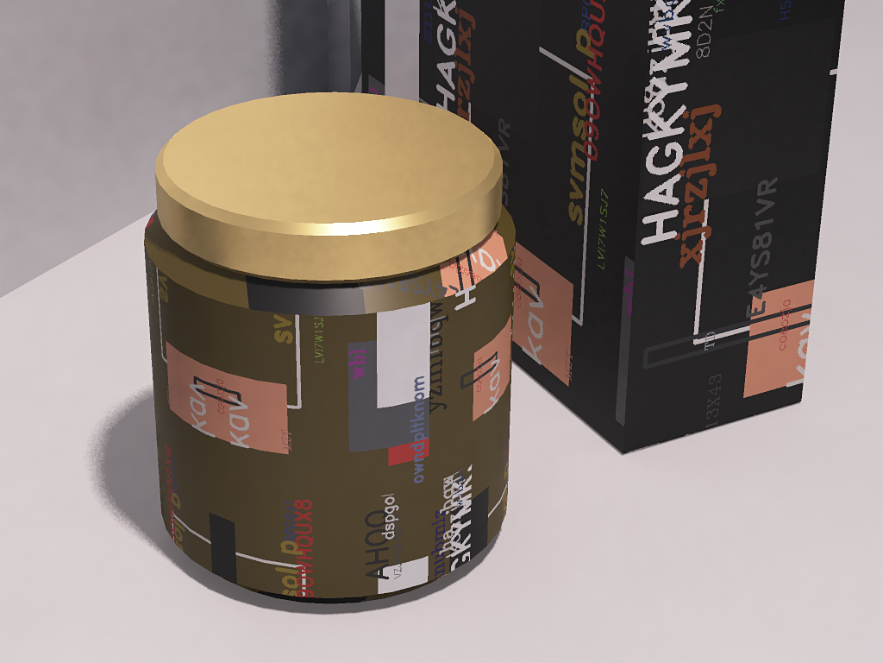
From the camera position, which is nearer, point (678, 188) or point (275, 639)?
point (275, 639)

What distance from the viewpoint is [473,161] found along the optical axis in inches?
18.91

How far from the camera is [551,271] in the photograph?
0.573 meters

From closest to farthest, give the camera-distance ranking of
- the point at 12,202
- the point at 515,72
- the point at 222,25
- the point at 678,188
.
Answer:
the point at 678,188, the point at 515,72, the point at 12,202, the point at 222,25

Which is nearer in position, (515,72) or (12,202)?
(515,72)

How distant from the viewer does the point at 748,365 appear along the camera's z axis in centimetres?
56.9

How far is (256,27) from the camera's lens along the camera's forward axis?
28.42 inches

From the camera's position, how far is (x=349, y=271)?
1.487 ft

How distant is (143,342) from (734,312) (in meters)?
0.179

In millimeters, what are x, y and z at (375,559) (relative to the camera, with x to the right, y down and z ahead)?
(-16, 54, 487)

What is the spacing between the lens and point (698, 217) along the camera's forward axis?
0.537 m

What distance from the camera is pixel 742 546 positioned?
0.522m

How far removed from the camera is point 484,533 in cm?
50.7

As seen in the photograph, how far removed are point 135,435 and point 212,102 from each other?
0.591 feet

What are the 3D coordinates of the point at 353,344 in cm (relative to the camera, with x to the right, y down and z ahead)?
(-2.0, 0.3, 45.8)

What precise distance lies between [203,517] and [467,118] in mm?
163

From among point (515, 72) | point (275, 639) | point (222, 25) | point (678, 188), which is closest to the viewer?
point (275, 639)

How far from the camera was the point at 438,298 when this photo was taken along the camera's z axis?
1.515 feet

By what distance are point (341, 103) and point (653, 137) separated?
79 millimetres

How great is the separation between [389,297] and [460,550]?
0.251 ft

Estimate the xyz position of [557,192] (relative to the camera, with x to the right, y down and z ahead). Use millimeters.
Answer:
(32, -38, 560)

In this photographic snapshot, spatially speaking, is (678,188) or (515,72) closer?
(678,188)
